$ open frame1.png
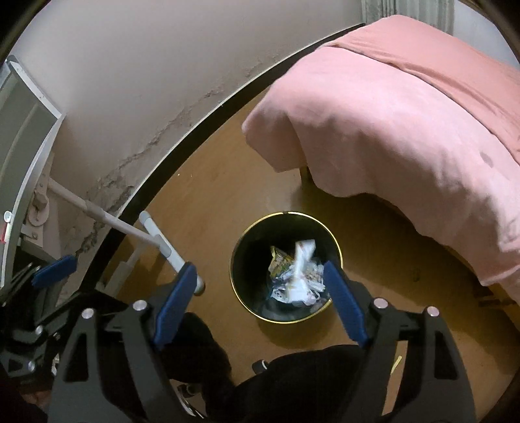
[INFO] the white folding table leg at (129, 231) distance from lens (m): 0.591
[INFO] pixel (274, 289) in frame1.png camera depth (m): 0.531
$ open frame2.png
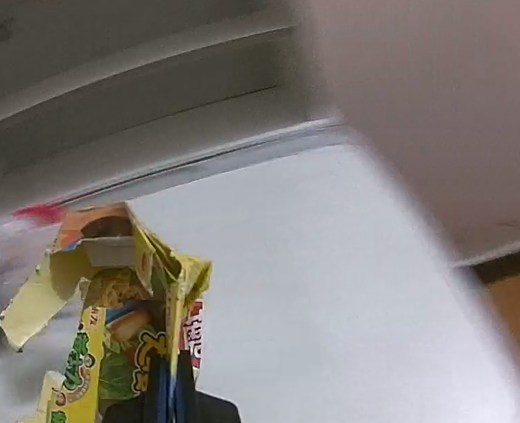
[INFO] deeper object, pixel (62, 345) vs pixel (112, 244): pixel (62, 345)
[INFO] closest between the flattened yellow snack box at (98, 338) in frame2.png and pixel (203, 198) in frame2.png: flattened yellow snack box at (98, 338) in frame2.png
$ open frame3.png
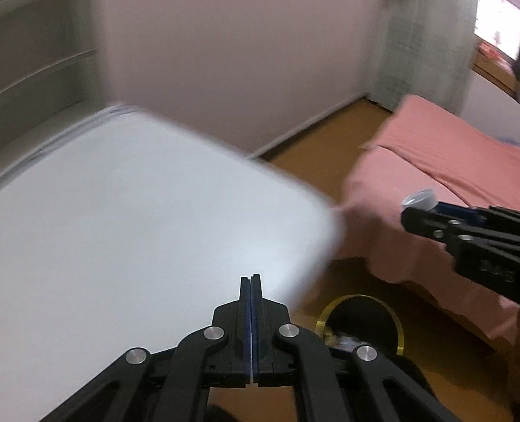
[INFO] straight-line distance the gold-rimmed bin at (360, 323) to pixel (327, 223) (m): 0.560
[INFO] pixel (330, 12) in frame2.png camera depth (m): 0.630
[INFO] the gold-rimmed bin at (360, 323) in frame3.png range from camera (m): 0.621
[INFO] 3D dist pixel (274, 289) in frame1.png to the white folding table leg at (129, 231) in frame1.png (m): 0.523
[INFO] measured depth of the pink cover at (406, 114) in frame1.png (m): 0.260
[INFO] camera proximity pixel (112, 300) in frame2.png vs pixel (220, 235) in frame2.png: pixel (112, 300) in frame2.png
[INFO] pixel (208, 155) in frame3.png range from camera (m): 0.276
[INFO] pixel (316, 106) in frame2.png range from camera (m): 0.510
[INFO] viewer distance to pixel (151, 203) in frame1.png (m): 0.924
